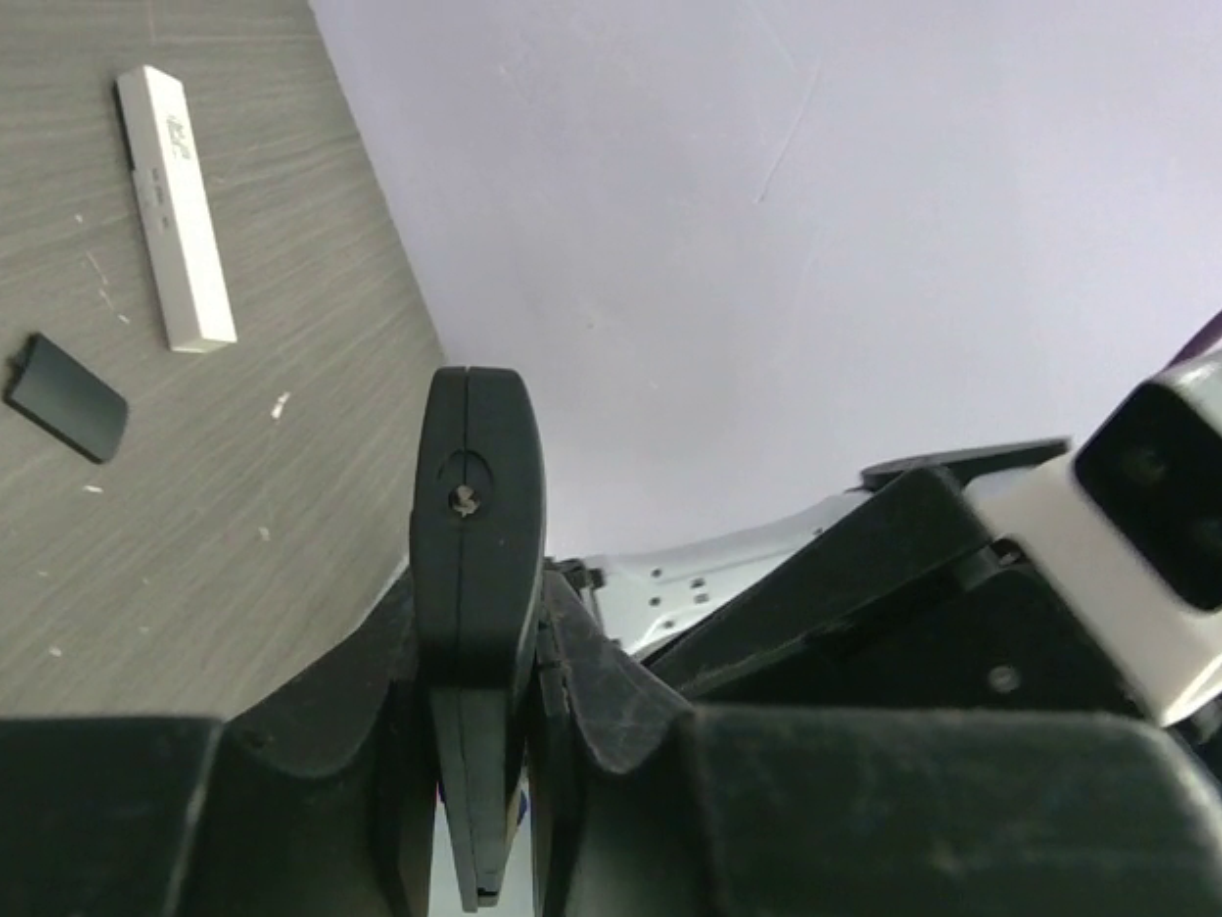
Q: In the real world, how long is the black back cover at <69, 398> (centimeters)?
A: 5.9 cm
